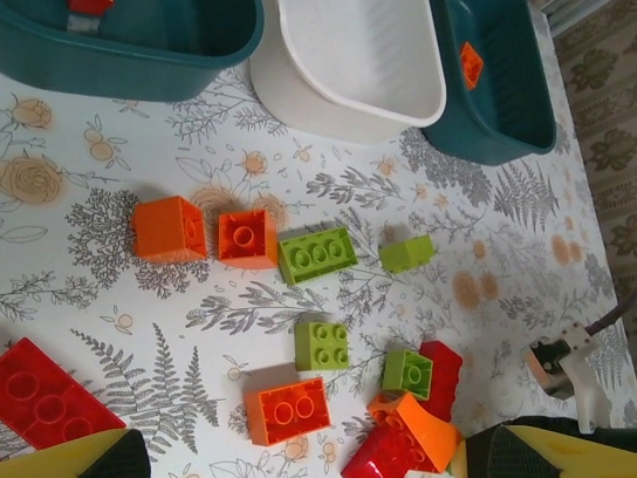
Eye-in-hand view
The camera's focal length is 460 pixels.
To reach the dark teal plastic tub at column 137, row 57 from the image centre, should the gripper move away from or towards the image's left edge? towards
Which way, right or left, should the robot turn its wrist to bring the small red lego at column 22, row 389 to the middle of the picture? left
